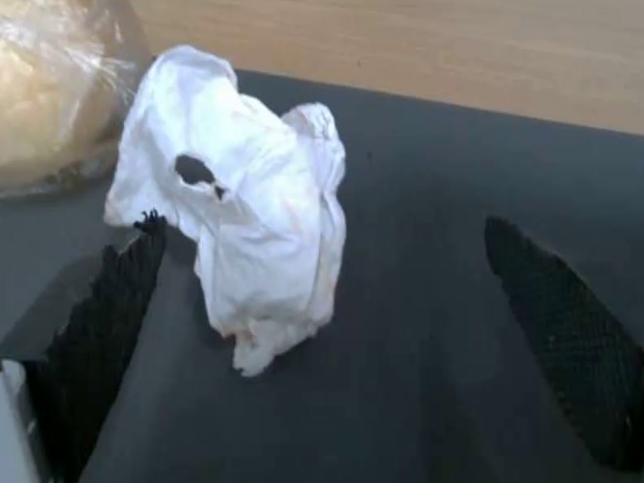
Query: Tell me the distance from the camera to pixel [515, 14]. Use millimeters.
Result: About 345 mm.
Query: Are the camera and pixel [247, 416] more than 87 mm apart?
Result: Yes.
Query: Need the closer of pixel [555, 91] and pixel [551, 271] to the camera.
Result: Pixel [551, 271] is closest.
Query: Depth of pixel [201, 149] from the viewer? Use millimeters.
Result: Looks like 114 mm.
Query: Which one is deeper in the image, pixel [233, 416] or pixel [44, 444]?
Result: Pixel [233, 416] is further.
Query: How far is pixel [233, 416] from pixel [247, 416]? Use millimeters.
Result: Approximately 4 mm.
Query: What's the distance between pixel [551, 271] and pixel [515, 14]? Use millimeters.
Result: About 308 mm apart.
